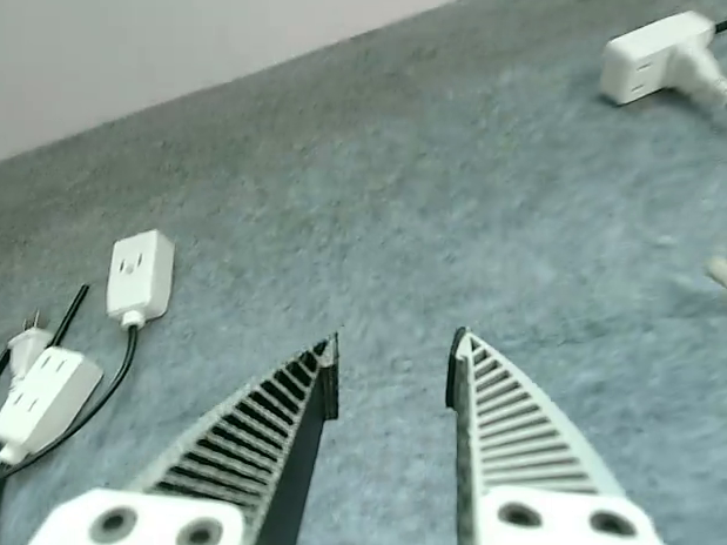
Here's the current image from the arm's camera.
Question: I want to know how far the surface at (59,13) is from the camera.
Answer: The camera is 386 millimetres from the surface at (59,13).

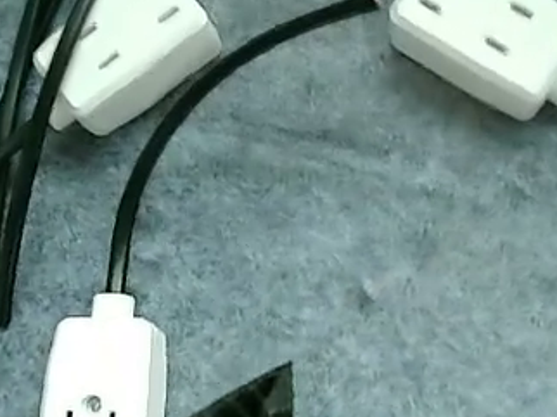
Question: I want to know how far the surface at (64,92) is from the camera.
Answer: The camera is 229 millimetres from the surface at (64,92).

